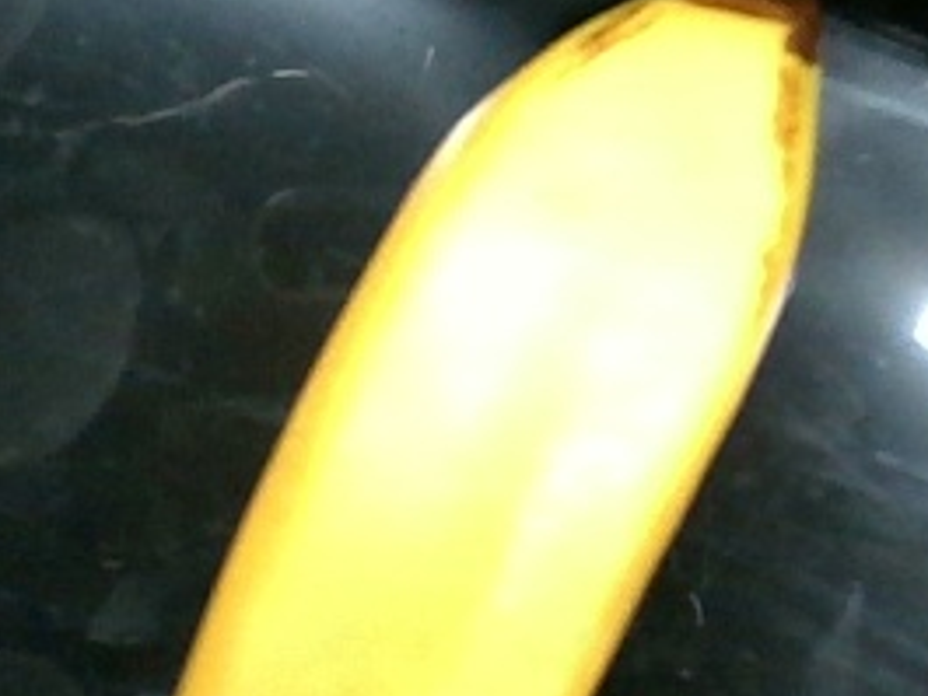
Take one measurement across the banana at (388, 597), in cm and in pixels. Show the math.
Actual span ≈ 3.4 cm
Edge pixels: (233, 549), (608, 666)
Span in the image = √((608 - 233)² + (666 - 549)²) = 393 px
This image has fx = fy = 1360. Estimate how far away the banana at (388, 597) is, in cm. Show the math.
Depth = focal length × actual span / span in the image = 1360 × 3.4 / 393 = 11.8 cm
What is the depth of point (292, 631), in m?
0.113
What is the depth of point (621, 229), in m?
0.109
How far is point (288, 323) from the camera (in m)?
0.145
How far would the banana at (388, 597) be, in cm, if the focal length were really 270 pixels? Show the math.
Depth = focal length × actual span / span in the image = 270 × 3.4 / 393 = 2.3 cm
